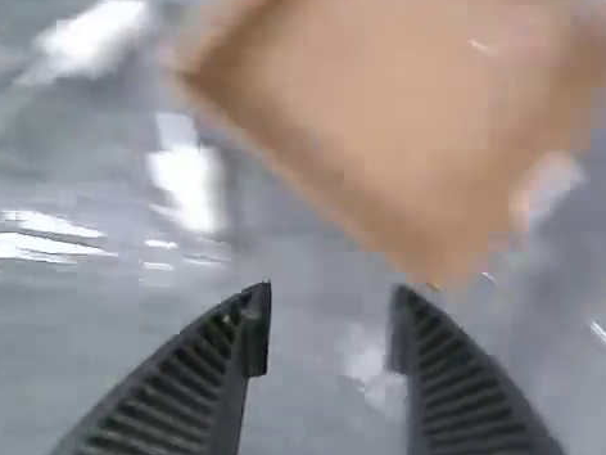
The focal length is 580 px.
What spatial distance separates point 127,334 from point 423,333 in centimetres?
19.9

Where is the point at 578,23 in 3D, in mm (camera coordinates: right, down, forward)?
(147, -109, 301)

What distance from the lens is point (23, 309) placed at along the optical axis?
10.94 inches

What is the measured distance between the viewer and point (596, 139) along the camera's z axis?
0.976 ft

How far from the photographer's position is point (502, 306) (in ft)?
0.98

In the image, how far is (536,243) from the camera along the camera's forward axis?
297 millimetres

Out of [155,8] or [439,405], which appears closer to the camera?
[439,405]

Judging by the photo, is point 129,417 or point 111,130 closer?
point 129,417

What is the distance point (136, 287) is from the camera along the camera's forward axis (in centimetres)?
28.1

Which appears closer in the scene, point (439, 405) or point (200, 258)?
point (439, 405)

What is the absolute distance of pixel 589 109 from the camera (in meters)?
0.30

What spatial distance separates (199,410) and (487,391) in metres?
0.05

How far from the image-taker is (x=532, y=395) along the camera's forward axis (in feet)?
0.99

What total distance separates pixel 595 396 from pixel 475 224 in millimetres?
112

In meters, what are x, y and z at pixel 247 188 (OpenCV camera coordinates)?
(-0.027, -0.019, 0.283)

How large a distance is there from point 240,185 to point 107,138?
65mm

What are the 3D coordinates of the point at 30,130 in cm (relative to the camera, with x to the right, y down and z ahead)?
(-12.5, -4.5, 27.4)

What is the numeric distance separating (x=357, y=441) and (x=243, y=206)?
0.13 m

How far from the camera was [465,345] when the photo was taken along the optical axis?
0.364ft

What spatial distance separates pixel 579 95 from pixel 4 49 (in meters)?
0.28

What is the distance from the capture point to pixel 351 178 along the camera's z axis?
0.30 meters
